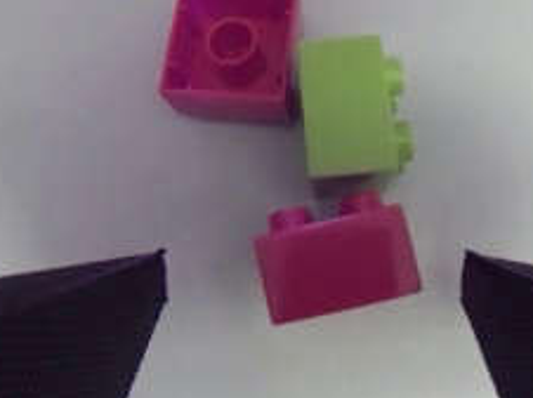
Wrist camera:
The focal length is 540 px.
Operator: What's the depth to the lime brick at 354,104?
Robot: The depth is 4.6 inches.
Operator: Would a ruler show the magenta brick at 336,255 as wider than 0.34 inches? Reply YES or NO.
Robot: YES.
Operator: What is the longest dimension of the magenta brick at 336,255?
Robot: 1.2 inches or so.
Operator: What's the minimum gripper opening that fits around the lime brick at 354,104?
Robot: Roughly 0.8 inches.
